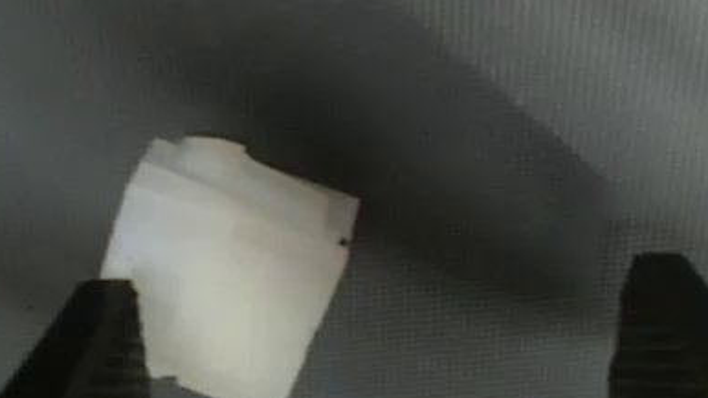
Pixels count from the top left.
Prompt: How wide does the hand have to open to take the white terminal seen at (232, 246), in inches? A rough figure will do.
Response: 1 inch

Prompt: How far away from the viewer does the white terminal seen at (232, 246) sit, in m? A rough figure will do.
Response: 0.12 meters

